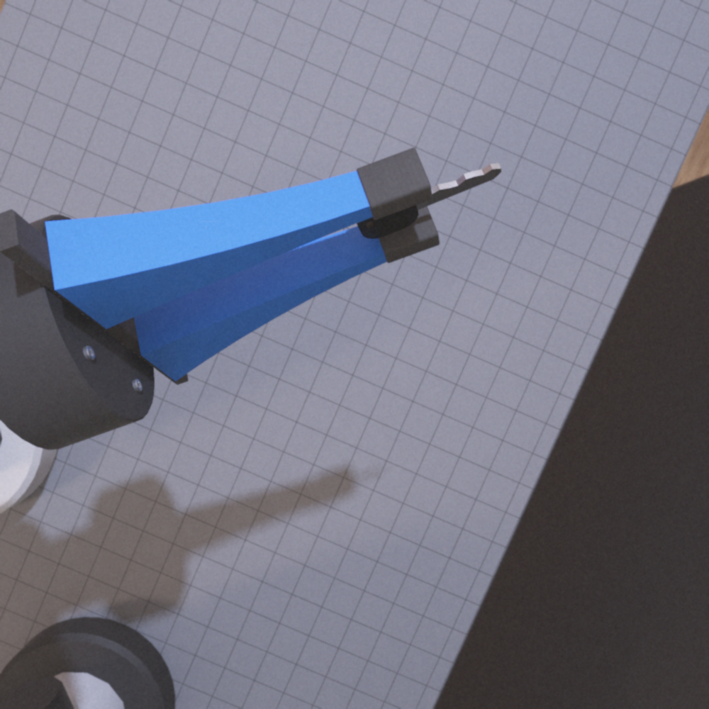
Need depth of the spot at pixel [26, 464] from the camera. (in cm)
50.5 centimeters

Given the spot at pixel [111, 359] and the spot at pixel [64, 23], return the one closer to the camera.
the spot at pixel [111, 359]

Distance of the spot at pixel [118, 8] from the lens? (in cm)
52.0 centimeters

